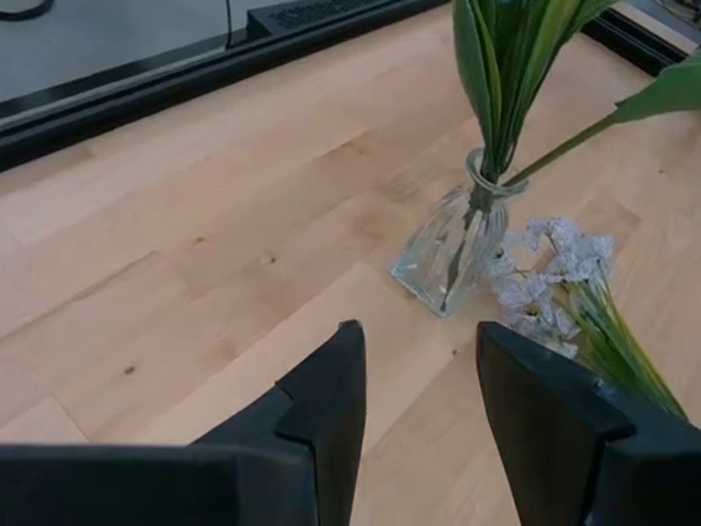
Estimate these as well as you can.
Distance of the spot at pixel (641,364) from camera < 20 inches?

Yes

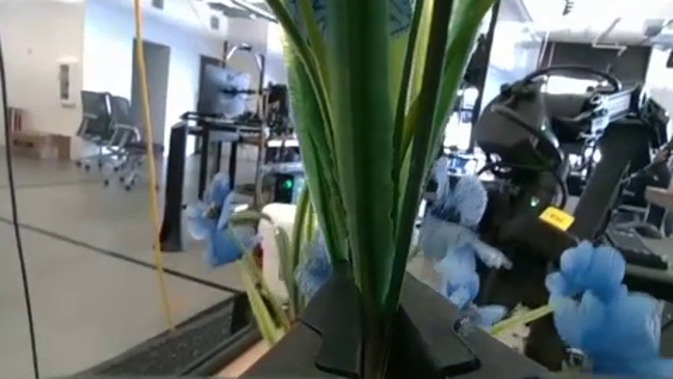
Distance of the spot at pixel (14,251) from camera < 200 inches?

Yes

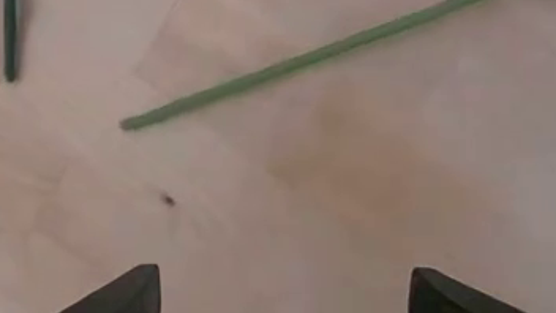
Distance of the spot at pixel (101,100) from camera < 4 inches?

No

